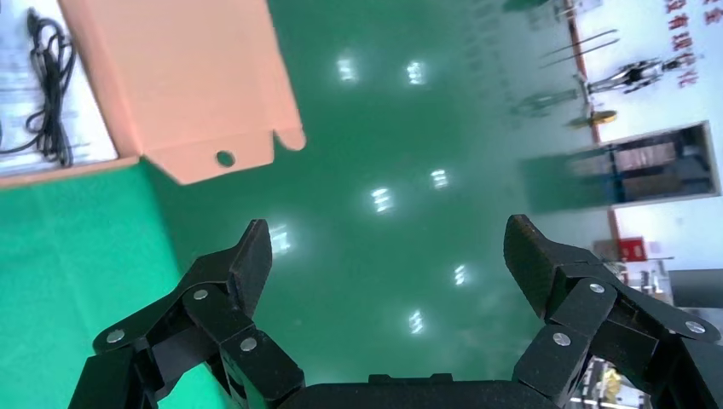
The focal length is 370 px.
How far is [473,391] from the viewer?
0.068 meters

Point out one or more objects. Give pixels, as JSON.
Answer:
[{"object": "lid", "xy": [179, 77]}]
